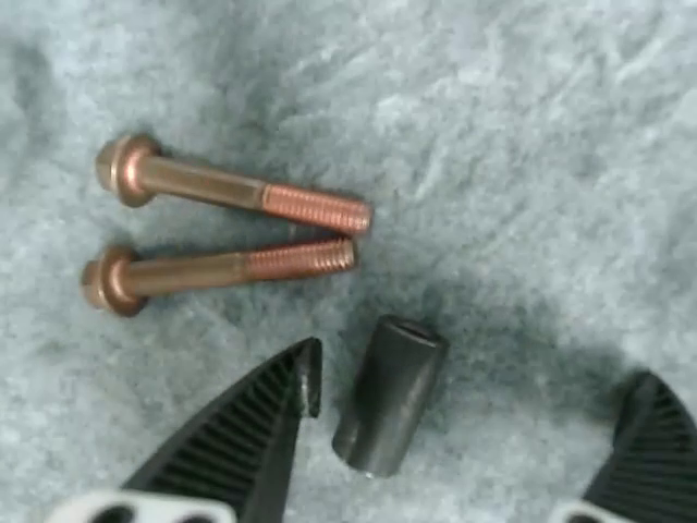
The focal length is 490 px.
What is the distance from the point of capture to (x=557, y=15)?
0.115 m

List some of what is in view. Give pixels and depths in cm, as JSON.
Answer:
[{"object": "short dark metal sleeve", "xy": [390, 392], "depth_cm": 11.9}, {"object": "grey carpet", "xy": [545, 165], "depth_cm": 11.7}]

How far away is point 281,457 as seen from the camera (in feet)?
0.324

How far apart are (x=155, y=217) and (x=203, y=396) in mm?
54

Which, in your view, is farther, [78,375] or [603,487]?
[78,375]

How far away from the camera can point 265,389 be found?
10.4 centimetres

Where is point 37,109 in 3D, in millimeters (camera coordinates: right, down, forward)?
(-99, -46, 150)

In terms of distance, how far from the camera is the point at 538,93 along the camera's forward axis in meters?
0.117

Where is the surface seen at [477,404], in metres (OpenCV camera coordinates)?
(0.029, 0.036, 0.124)

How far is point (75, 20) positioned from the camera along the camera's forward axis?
14.9 cm

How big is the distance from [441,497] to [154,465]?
2.97 inches

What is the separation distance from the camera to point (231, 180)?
132 millimetres

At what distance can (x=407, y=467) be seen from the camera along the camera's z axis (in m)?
0.129

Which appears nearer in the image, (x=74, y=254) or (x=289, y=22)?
(x=289, y=22)

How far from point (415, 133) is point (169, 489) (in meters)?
0.095

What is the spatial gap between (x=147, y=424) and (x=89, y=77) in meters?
0.106

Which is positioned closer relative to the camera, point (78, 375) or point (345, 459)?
point (345, 459)

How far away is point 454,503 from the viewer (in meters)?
0.126
